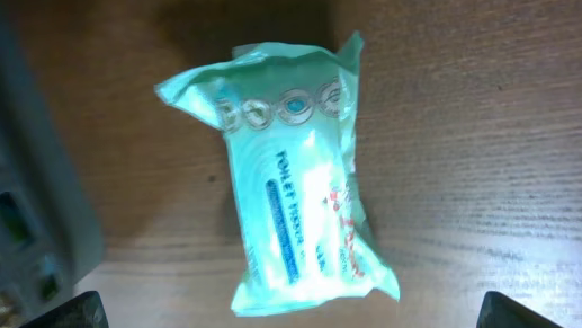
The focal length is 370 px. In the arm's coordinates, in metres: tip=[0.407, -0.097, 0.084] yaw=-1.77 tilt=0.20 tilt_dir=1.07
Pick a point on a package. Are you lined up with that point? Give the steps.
Package: at (276, 97)
Spot straight below the gripper: (320, 215)
Gap right in the picture ≈ -0.017 m
Gap up in the picture ≈ 0.045 m
Picture right, in the arm's axes = (cos(yaw), sin(yaw)) = (cos(-1.77), sin(-1.77)) = (-0.198, -0.980)
Picture up, in the arm's axes = (-sin(yaw), cos(yaw)) = (0.980, -0.198)
Move = gap right · picture right + gap up · picture up = -0.017 · (-0.198, -0.980) + 0.045 · (0.980, -0.198) = (0.047, 0.008) m
Goal = tip + move = (0.407, -0.097) + (0.047, 0.008) = (0.454, -0.089) m
Length of the move = √(0.047² + 0.008²) = 0.048 m
Lined up (within 0.02 m)? 0.048 ≥ 0.02, so no
